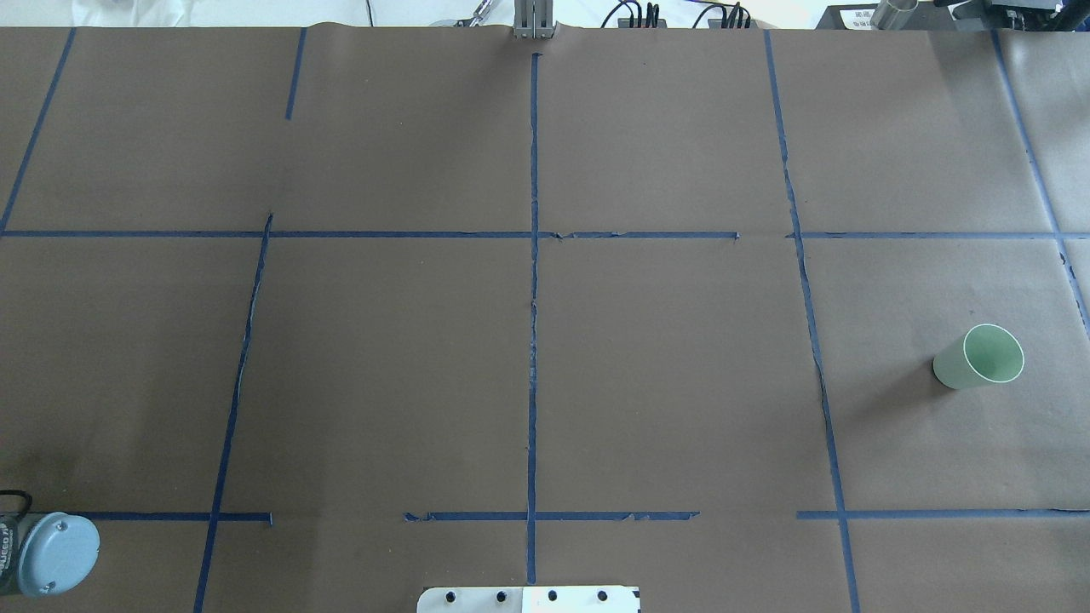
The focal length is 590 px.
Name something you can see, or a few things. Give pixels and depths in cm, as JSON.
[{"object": "silver metal cylinder", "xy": [888, 14], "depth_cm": 107.7}, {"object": "aluminium frame post", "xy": [533, 19], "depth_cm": 99.0}]
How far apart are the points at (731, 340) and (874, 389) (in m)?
0.204
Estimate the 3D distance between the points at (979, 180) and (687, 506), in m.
0.703
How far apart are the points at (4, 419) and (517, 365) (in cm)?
68.8
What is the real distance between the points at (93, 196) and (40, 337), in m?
0.231
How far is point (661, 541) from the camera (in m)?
0.748
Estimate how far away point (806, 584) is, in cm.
73.2
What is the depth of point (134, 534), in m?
0.739
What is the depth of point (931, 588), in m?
0.733
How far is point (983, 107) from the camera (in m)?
0.984
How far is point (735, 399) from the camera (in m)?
0.816
